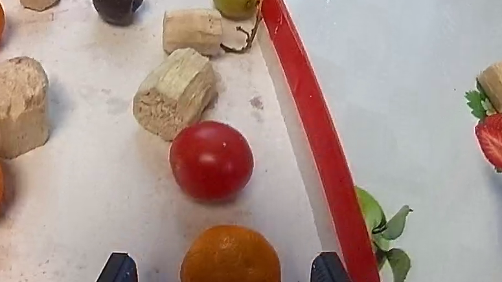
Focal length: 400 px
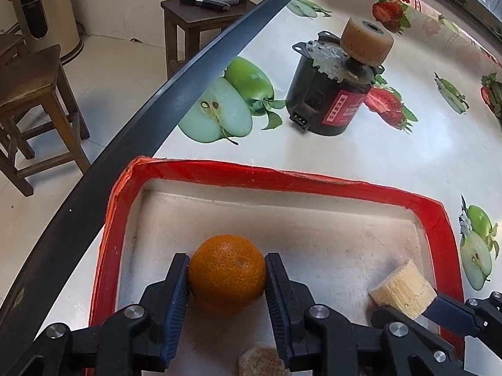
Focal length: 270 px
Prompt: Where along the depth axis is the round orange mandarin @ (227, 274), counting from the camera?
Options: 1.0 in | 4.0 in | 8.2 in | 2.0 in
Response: 4.0 in

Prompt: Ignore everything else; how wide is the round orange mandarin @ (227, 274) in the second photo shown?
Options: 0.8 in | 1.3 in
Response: 1.3 in

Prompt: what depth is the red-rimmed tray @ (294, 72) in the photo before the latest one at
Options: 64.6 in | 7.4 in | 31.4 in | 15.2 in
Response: 7.4 in

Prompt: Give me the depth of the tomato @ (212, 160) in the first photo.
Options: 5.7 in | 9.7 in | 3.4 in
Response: 5.7 in

